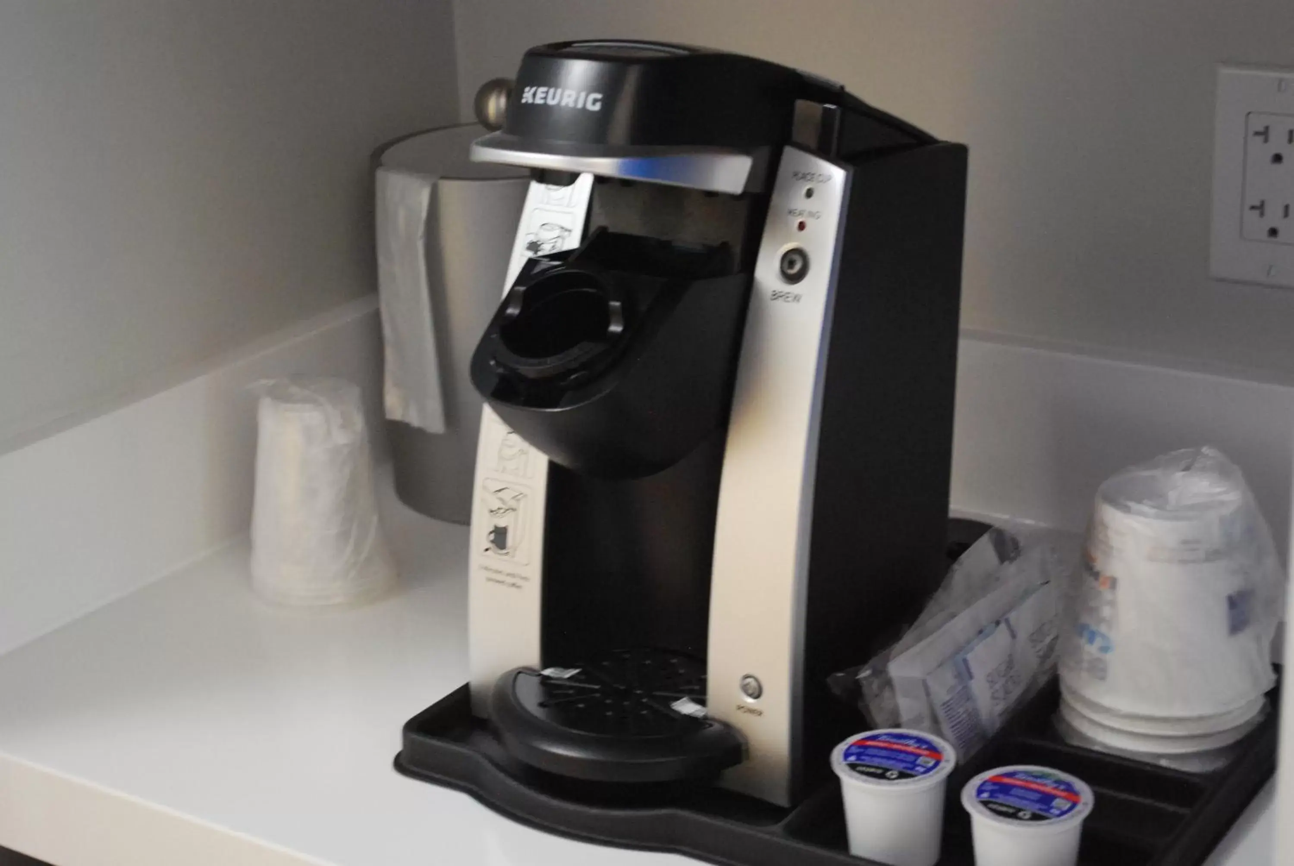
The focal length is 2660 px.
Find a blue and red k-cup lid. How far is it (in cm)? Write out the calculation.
Pixel: (1028, 796)
Edges: (962, 792), (1094, 800)
Span in pixels = sqrt((1094 - 962)**2 + (800 - 792)**2) = 132 px
Real span ~ 5.1 cm
Depth = focal length * real span / span in pixels = 2660 * 5.1 / 132 = 102.8 cm
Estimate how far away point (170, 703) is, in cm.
121.3
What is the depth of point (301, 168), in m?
1.405
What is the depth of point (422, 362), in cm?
138.2
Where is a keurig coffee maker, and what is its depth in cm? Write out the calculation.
Pixel: (695, 442)
Edges: (630, 843), (760, 60)
Span in pixels = sqrt((760 - 630)**2 + (843 - 60)**2) = 794 px
Real span ~ 32.3 cm
Depth = focal length * real span / span in pixels = 2660 * 32.3 / 794 = 108.2 cm
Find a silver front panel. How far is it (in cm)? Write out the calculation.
Pixel: (774, 479)
Edges: (743, 790), (805, 153)
Span in pixels = sqrt((805 - 743)**2 + (790 - 153)**2) = 640 px
Real span ~ 25.7 cm
Depth = focal length * real span / span in pixels = 2660 * 25.7 / 640 = 106.8 cm
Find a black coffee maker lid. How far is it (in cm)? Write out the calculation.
Pixel: (659, 113)
Edges: (472, 148), (927, 136)
Span in pixels = sqrt((927 - 472)**2 + (148 - 136)**2) = 455 px
Real span ~ 17.5 cm
Depth = focal length * real span / span in pixels = 2660 * 17.5 / 455 = 102.3 cm
